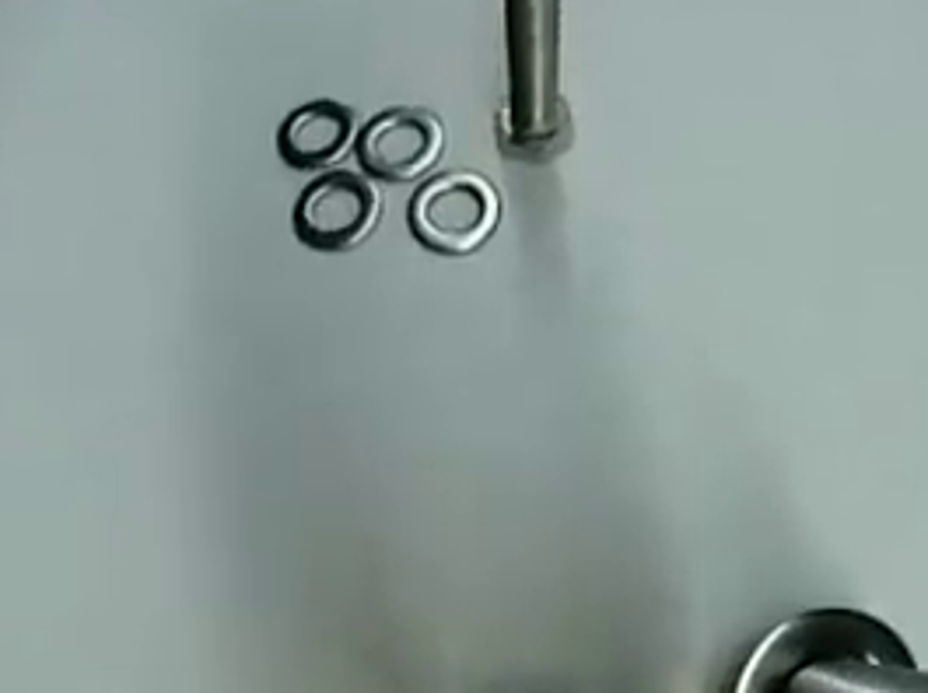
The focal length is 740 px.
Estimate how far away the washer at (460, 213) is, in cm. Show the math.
Physical span ≈ 1.7 cm
Edge pixels: (411, 213), (499, 213)
Span in the image = 499 − 411 = 88 px
Depth = focal length × physical span / span in the image = 740 × 1.7 / 88 = 14.3 cm
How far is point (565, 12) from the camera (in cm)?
15.3
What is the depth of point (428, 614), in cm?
12.3
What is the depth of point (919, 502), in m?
0.125
